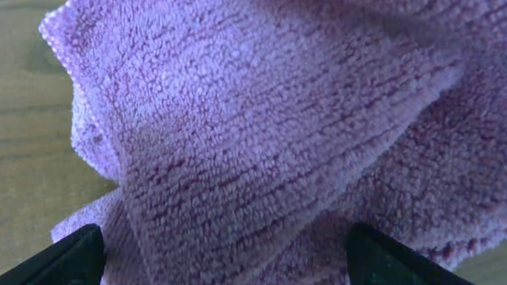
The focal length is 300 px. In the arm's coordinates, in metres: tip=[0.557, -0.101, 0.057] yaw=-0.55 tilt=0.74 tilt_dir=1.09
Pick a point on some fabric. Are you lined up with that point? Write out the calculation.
Fabric: at (295, 99)
Where the gripper would land if lowered straight down: (227, 242)
Error right in the picture ≈ 0.024 m
Error up in the picture ≈ 0.047 m
Picture right, in the arm's axes = (cos(yaw), sin(yaw)) = (cos(-0.55), sin(-0.55)) = (0.853, -0.523)
Picture up, in the arm's axes = (-sin(yaw), cos(yaw)) = (0.523, 0.853)
Move = error right × picture right + error up × picture up = 0.024 × (0.853, -0.523) + 0.047 × (0.523, 0.853) = (0.045, 0.028) m
Goal = tip + move = (0.557, -0.101) + (0.045, 0.028) = (0.602, -0.073) m
Length of the move = √(0.045² + 0.028²) = 0.053 m
Lined up (within 0.02 m)? 0.053 ≥ 0.02, so no
